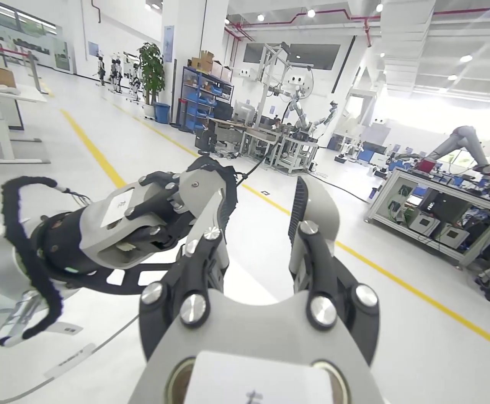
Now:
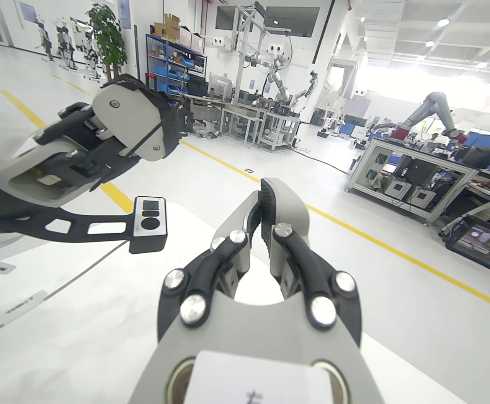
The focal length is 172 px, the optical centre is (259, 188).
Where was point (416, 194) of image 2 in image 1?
[446, 231]
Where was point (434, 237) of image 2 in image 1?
[470, 283]
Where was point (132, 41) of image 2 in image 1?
[171, 72]
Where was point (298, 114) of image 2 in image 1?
[316, 140]
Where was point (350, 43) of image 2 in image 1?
[370, 75]
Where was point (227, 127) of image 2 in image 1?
[246, 149]
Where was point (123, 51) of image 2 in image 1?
[163, 80]
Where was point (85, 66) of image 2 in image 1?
[129, 90]
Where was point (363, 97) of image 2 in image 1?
[382, 125]
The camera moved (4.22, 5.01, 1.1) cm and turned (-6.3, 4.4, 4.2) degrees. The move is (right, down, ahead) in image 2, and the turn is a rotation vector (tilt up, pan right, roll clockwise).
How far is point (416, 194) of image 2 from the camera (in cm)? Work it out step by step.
In image 1: (446, 231)
Lens distortion: small
Corrected for the turn = (446, 231) rotated by (6.3, -4.4, -4.2) degrees = (418, 197)
Shift in y = 197 − 194 = 3 px, too small to triangulate
Depth by eye ≈ 251.3 cm
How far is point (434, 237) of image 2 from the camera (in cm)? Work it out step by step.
In image 1: (470, 283)
Lens distortion: small
Corrected for the turn = (470, 283) rotated by (6.3, -4.4, -4.2) degrees = (436, 240)
Shift in y = 240 − 237 = 3 px, too small to triangulate
Depth by eye ≈ 229.7 cm
